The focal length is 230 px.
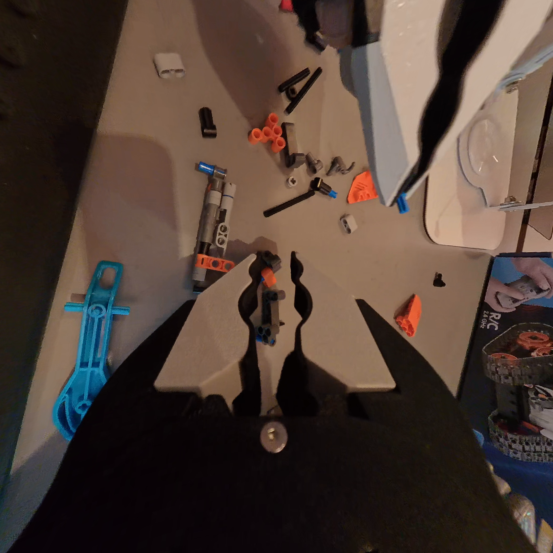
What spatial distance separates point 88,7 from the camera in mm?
109

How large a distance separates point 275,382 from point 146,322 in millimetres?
106

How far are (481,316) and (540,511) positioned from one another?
0.626 feet

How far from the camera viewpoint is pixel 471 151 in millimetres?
259

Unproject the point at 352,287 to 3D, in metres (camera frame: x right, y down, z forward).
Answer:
(0.070, 0.010, 0.215)

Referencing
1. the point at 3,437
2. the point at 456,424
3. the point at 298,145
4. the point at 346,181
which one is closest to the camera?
the point at 456,424

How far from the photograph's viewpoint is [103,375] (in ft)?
0.416

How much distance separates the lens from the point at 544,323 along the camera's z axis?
25.5 cm

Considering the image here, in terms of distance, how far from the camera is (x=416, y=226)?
246 millimetres

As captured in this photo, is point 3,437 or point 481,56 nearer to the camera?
point 481,56

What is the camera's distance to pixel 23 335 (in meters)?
0.111

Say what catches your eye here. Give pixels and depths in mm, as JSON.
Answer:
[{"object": "grey-and-orange beam assembly", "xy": [214, 224], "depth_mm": 144}]

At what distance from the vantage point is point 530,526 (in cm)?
12.6

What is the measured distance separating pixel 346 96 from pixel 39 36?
0.193 meters

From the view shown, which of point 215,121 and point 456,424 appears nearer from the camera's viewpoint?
point 456,424

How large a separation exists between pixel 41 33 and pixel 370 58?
0.457 ft

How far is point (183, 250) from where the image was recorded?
0.151 metres

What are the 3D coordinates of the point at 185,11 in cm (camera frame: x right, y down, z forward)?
(-5.5, -16.1, 14.1)
